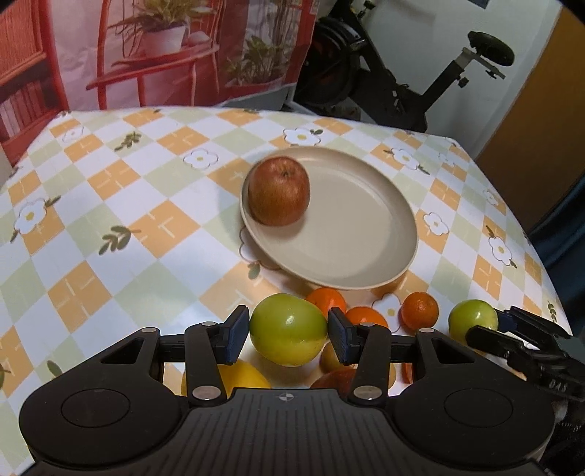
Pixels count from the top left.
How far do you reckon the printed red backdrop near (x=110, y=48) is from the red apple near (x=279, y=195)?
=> 0.679 metres
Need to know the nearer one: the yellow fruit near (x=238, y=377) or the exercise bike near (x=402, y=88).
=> the yellow fruit
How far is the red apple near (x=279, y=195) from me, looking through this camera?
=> 0.237 metres
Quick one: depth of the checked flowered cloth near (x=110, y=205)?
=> 0.254 metres
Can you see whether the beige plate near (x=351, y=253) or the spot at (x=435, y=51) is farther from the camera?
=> the spot at (x=435, y=51)
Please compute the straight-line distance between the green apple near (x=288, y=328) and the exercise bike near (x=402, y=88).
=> 1.097 metres
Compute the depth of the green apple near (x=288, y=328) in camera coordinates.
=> 0.138 metres
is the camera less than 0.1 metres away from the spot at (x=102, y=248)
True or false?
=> false
